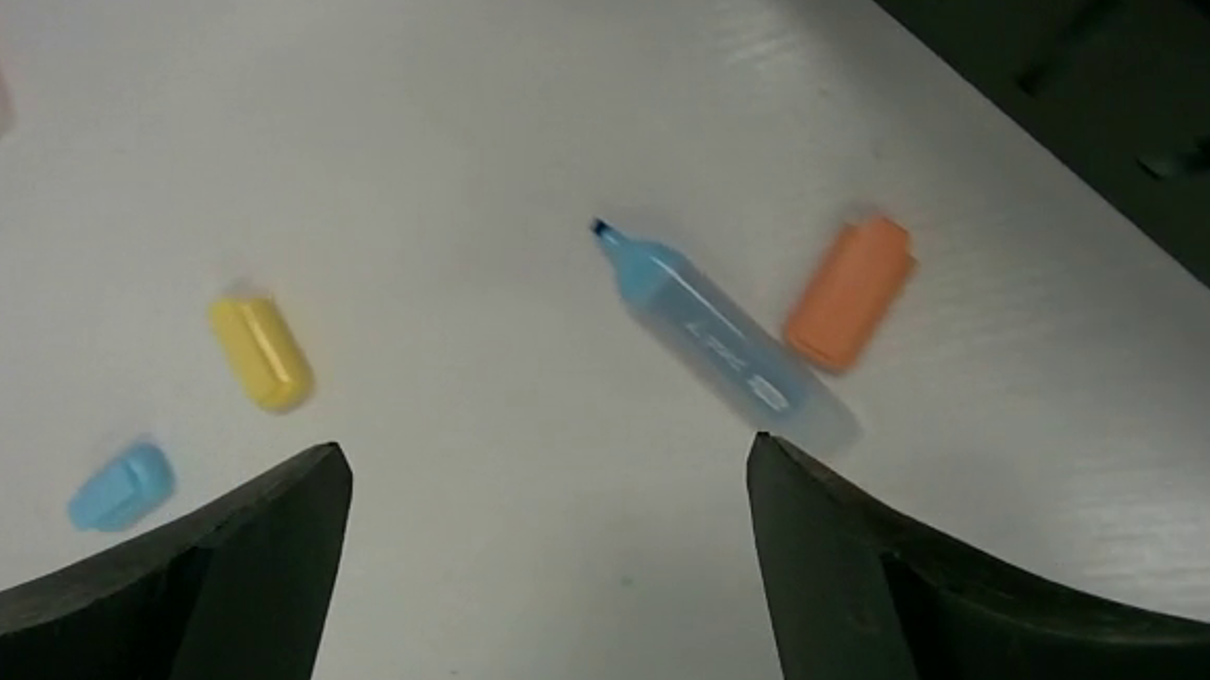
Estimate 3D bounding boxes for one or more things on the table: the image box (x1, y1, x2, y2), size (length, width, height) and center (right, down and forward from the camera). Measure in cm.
- yellow marker cap: [209, 296, 313, 413], [4.6, 2.0, 1.7], [-12.6, 0.4, 30.3] cm

